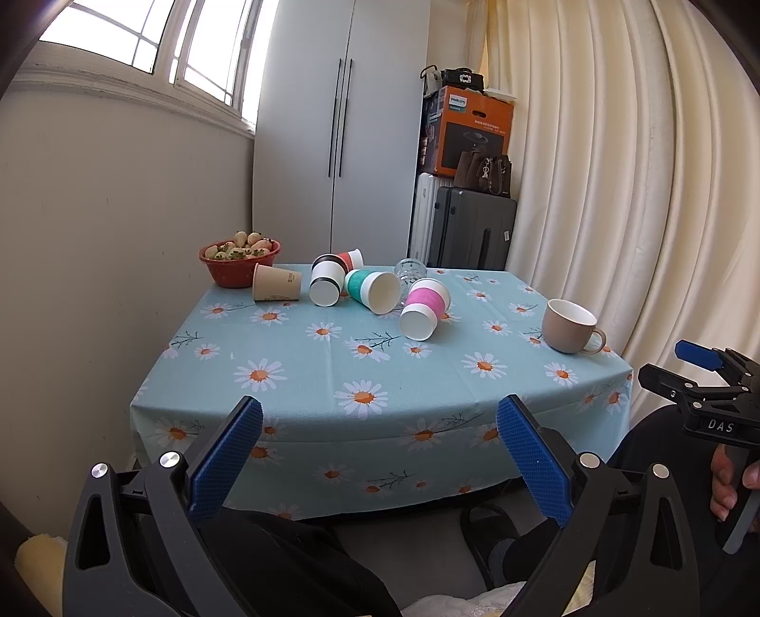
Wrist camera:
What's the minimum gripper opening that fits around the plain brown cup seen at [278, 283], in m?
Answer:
My estimate is 0.060 metres.
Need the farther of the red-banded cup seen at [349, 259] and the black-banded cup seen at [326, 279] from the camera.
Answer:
The red-banded cup is farther.
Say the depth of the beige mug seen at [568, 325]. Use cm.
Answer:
The camera is 40.9 centimetres from the beige mug seen at [568, 325].
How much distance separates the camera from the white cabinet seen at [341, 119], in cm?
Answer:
Approximately 142.9 centimetres.
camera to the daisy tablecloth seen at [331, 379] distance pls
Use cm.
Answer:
That's 34.8 centimetres.
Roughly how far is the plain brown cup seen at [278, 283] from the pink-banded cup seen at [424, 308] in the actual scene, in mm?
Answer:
About 258 millimetres.
